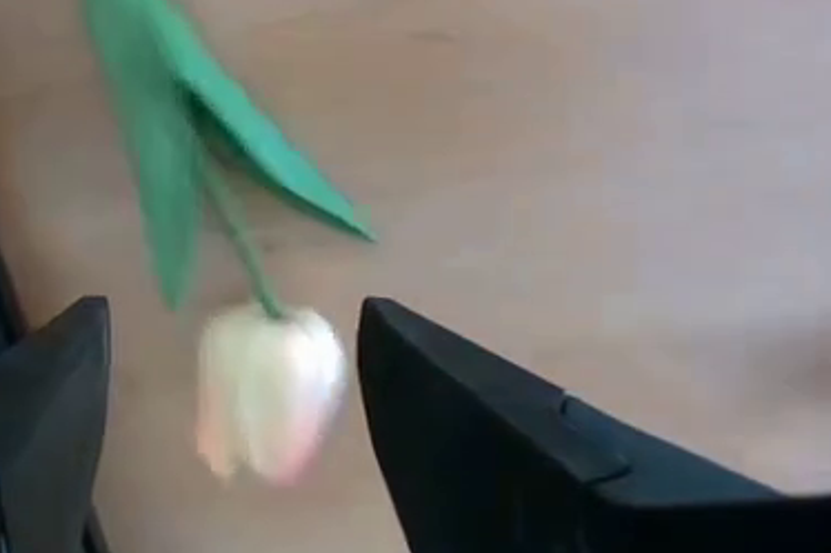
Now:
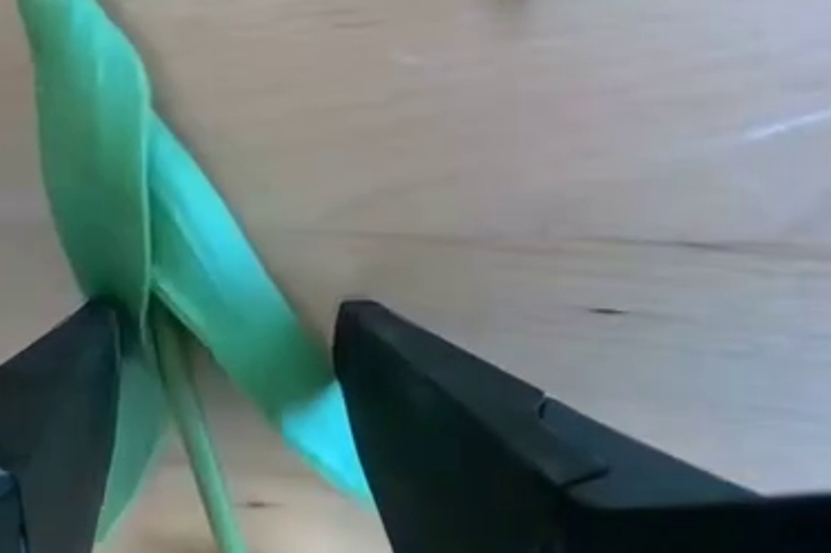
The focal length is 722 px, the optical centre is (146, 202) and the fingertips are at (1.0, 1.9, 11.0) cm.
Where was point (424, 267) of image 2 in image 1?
[317, 35]
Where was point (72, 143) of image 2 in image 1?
[105, 7]
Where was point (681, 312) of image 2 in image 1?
[473, 26]
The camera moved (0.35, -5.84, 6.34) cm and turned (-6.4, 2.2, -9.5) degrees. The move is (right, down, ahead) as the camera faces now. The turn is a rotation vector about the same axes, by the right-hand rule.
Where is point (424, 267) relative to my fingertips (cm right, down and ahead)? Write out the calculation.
In image 1: (317, 35)
Lens distortion: small
Without the rotation = (317, 35) rotated by (6.4, -2.2, 9.5) degrees = (325, -21)
Disparity in y = -21 - 267 = -288 px
Pixels from centre = -21 - 202 = -223 px
Depth = (focal length × move down - pixels from centre × move ahead) / disparity = (722 × (-5.84) - (-223) × 6.34) / (-288) = (-4216.48 - (-1413.82)) / (-288) = -2802.66 / (-288) = 9.7 cm
Right of the camera = (x - centre x) × depth / focal length = (424 - 146) × 9.7 / 722 = 3.7 cm
Down from the camera = (y - centre y) × depth / focal length = (267 - 202) × 9.7 / 722 = 0.9 cm
From the fingertips = (right, down, depth) - fingertips = (3.7, 0.9, 9.7) - (1.0, 1.9, 11.0) = (2.7, -1.0, -1.3) cm
Between the fingers? maybe
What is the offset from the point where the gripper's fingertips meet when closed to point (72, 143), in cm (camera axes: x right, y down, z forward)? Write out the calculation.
In image 1: (105, 7)
Lens distortion: small
Without the rotation = (105, 7) rotated by (6.4, -2.2, 9.5) degrees = (116, -89)
Disparity in y = -89 - 143 = -232 px
Pixels from centre = -89 - 202 = -291 px
Depth = (focal length × move down - pixels from centre × move ahead) / disparity = (722 × (-5.84) - (-291) × 6.34) / (-232) = (-4216.48 - (-1844.94)) / (-232) = -2371.54 / (-232) = 10.2 cm
Right of the camera = (x - centre x) × depth / focal length = (72 - 146) × 10.2 / 722 = -1.0 cm
Down from the camera = (y - centre y) × depth / focal length = (143 - 202) × 10.2 / 722 = -0.8 cm
From the fingertips = (right, down, depth) - fingertips = (-1.0, -0.8, 10.2) - (1.0, 1.9, 11.0) = (-2.0, -2.7, -0.8) cm
Between the fingers? no
